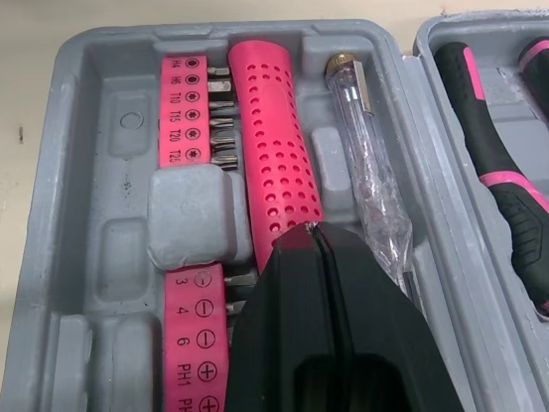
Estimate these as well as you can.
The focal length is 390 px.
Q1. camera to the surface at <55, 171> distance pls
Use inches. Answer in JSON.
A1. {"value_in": 4.6}

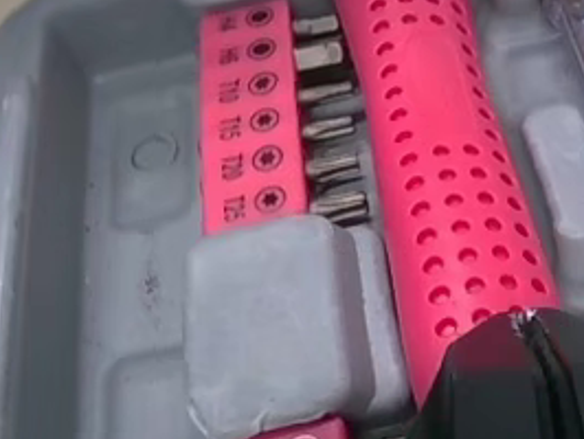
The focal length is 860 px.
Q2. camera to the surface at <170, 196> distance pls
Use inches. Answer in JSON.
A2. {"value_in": 6.1}

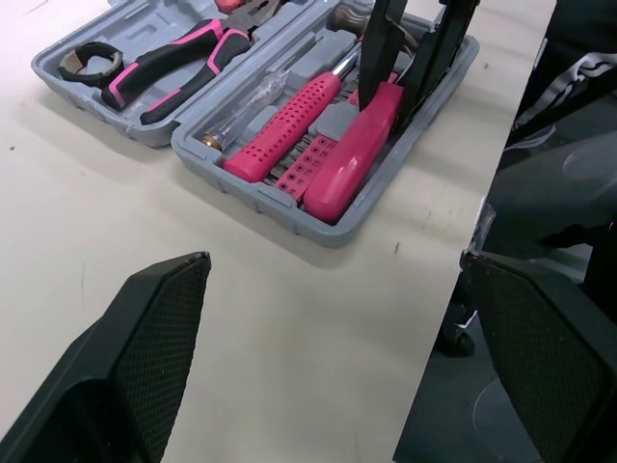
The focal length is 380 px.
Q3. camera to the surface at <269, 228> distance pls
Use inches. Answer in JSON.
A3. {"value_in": 8.0}

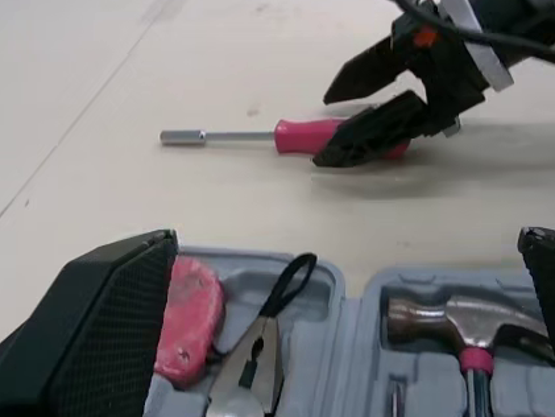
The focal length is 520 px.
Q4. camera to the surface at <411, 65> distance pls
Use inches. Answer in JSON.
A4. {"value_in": 10.9}

